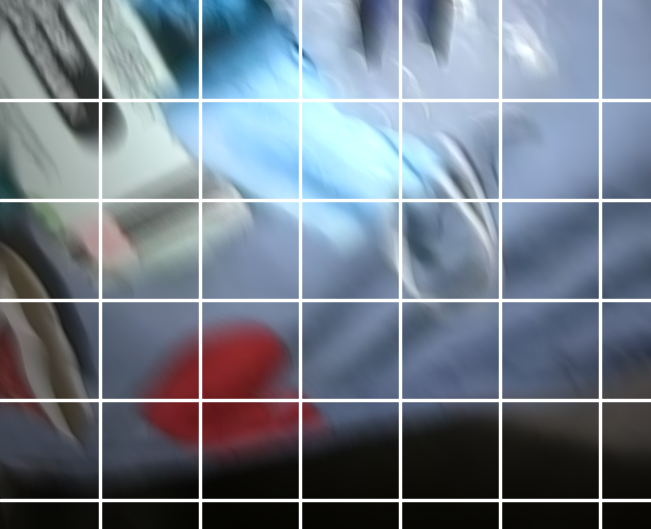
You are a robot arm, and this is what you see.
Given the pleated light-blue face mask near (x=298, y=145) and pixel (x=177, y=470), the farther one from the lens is pixel (x=177, y=470).
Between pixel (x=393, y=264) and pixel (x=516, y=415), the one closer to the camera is pixel (x=393, y=264).
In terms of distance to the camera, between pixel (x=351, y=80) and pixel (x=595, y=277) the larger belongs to pixel (x=595, y=277).
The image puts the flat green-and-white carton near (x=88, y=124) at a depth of 183 millimetres.
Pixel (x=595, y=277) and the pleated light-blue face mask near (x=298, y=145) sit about 113 millimetres from each other.
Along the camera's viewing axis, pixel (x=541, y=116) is 175 millimetres out.
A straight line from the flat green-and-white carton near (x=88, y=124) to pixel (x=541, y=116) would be 143 millimetres long.
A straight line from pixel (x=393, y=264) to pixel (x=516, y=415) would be 454 millimetres long.
